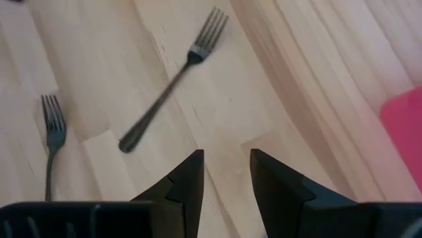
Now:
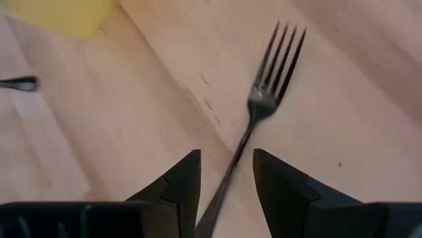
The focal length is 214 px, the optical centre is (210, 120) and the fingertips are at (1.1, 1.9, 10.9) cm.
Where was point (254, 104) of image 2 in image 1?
[192, 53]
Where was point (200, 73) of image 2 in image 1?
[162, 24]
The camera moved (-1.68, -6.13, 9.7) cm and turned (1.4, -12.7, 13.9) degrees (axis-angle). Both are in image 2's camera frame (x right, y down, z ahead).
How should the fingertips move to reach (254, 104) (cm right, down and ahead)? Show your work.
Same point in image 1: (192, 53)
Lens distortion: small
With the camera's turn undone = (192, 53) rotated by (-1.4, 12.7, -13.9) degrees = (224, 59)
Parallax in y = 59 - 104 = -45 px
Pixels from centre = 59 - 120 = -61 px
Depth = (focal length * move down - pixels from centre * move ahead) / parallax = (214 * (-6.13) - (-61) * 9.7) / (-45) = (-1311.82 - (-591.7)) / (-45) = -720.12 / (-45) = 16.0 cm
Right of the camera = (x - centre x) * depth / focal length = (254 - 210) * 16.0 / 214 = 3.3 cm
Down from the camera = (y - centre y) * depth / focal length = (104 - 120) * 16.0 / 214 = -1.2 cm
From the fingertips = (right, down, depth) - fingertips = (3.3, -1.2, 16.0) - (1.1, 1.9, 10.9) = (2.2, -3.1, 5.1) cm
Between the fingers? no
